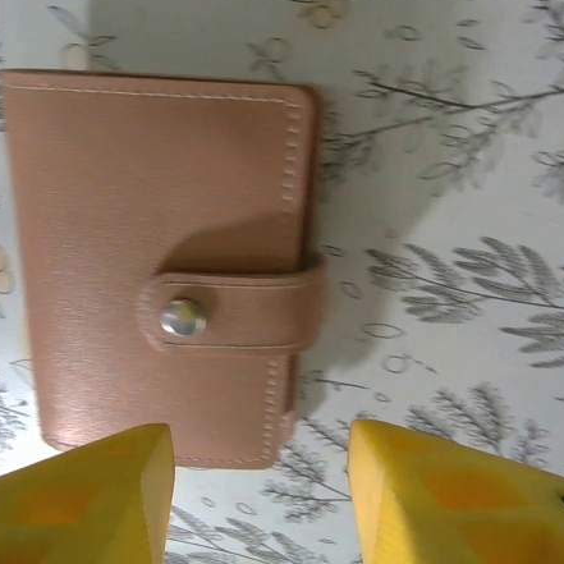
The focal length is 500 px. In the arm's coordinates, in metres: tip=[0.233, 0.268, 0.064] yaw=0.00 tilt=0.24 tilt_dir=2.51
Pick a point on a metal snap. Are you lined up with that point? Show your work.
Metal snap: pixel (182, 320)
Spot straight below the gripper: (285, 362)
Gap right in the picture ≈ -0.023 m
Gap up in the picture ≈ 0.013 m
Picture right, in the arm's axes = (cos(yaw), sin(yaw)) = (cos(0.00), sin(0.00)) = (1.000, 0.000)
Picture up, in the arm's axes = (-sin(yaw), cos(yaw)) = (0.000, 1.000)
Move = gap right × picture right + gap up × picture up = -0.023 × (1.000, 0.000) + 0.013 × (0.000, 1.000) = (-0.023, 0.013) m
Goal = tip + move = (0.233, 0.268) + (-0.023, 0.013) = (0.210, 0.281) m
Length of the move = √((-0.023)² + 0.013²) = 0.026 m
Lined up (within 0.02 m)? 0.026 ≥ 0.02, so no
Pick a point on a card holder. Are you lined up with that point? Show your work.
Card holder: pixel (156, 206)
Spot straight below the gripper: (285, 362)
Gap right in the picture ≈ -0.028 m
Gap up in the picture ≈ 0.039 m
Picture right, in the arm's axes = (cos(yaw), sin(yaw)) = (cos(0.00), sin(0.00)) = (1.000, 0.000)
Picture up, in the arm's axes = (-sin(yaw), cos(yaw)) = (0.000, 1.000)
Move = gap right × picture right + gap up × picture up = -0.028 × (1.000, 0.000) + 0.039 × (0.000, 1.000) = (-0.028, 0.039) m
Goal = tip + move = (0.233, 0.268) + (-0.028, 0.039) = (0.205, 0.307) m
Length of the move = √((-0.028)² + 0.039²) = 0.048 m
Lined up (within 0.02 m)? 0.048 ≥ 0.02, so no
